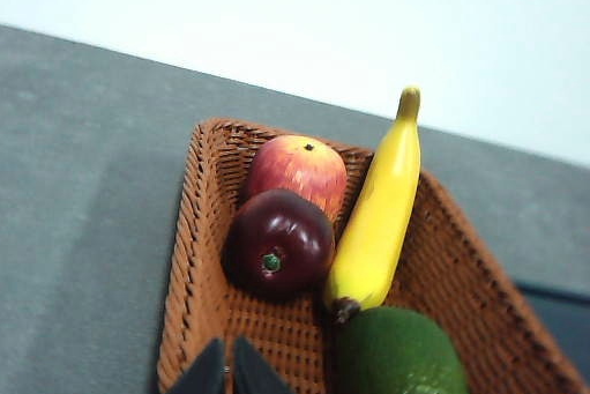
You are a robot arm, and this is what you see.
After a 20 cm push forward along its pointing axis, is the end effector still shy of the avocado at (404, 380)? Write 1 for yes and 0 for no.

0

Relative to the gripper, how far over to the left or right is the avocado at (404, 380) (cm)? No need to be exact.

Just about 7 cm to the right.

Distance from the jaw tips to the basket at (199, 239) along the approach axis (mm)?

I'd say 134 mm.

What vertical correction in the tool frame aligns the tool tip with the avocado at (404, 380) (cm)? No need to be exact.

It's 7 cm down.

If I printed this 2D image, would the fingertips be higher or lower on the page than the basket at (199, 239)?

The fingertips are lower in the 2D image.

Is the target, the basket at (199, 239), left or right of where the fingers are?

Should be left.

